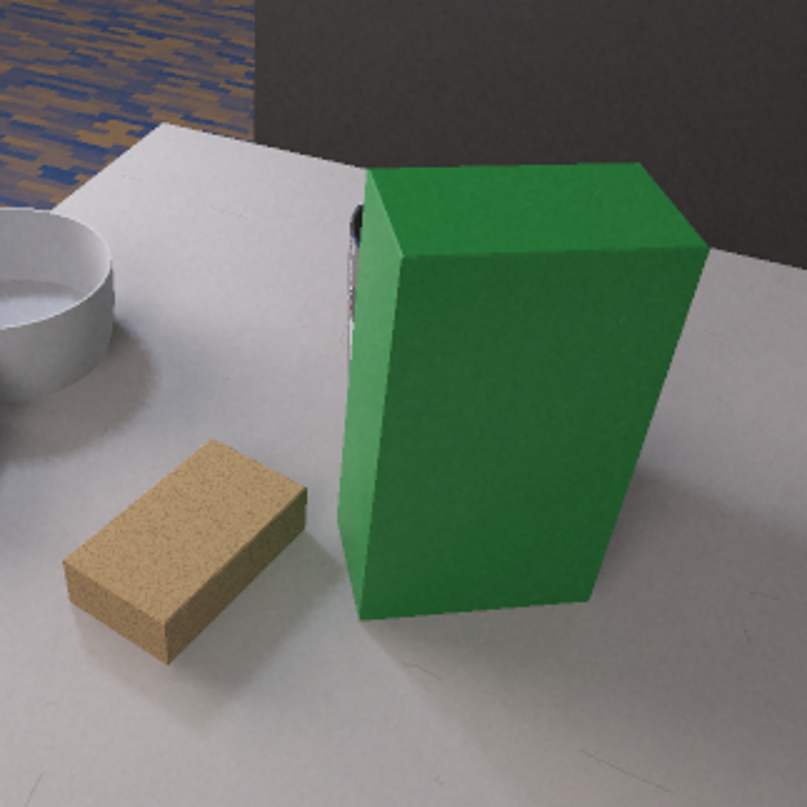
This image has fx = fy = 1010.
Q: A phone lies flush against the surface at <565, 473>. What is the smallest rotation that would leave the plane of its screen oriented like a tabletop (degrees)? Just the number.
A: 90
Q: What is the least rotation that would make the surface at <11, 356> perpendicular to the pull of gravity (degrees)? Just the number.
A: 87
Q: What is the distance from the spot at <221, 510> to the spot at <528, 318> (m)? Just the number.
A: 0.158
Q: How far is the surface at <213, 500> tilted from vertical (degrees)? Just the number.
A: 90
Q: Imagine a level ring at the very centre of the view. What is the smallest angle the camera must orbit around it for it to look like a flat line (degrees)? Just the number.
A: 39
